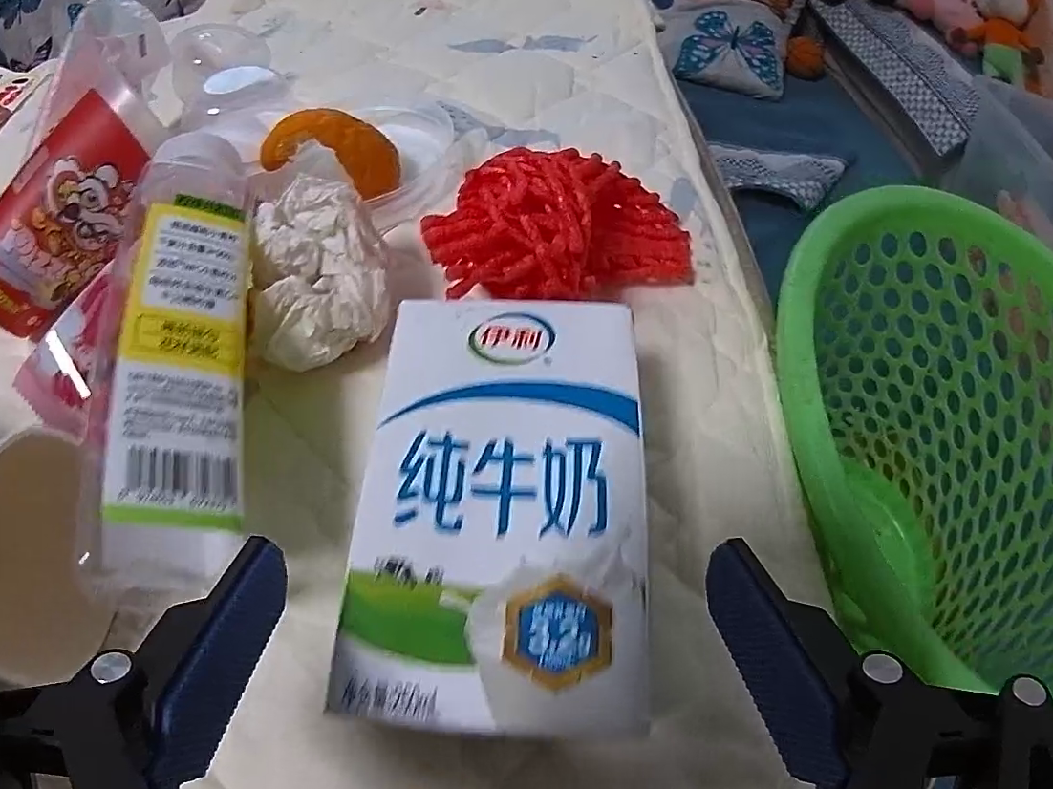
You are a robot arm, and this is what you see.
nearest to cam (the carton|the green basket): The carton
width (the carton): 0.061 m
